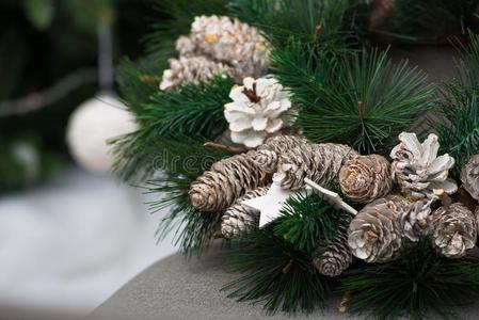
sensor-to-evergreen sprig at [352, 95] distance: 82.3cm
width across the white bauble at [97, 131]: 8.7cm
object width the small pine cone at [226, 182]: 2.8cm
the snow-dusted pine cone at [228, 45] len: 6.3cm
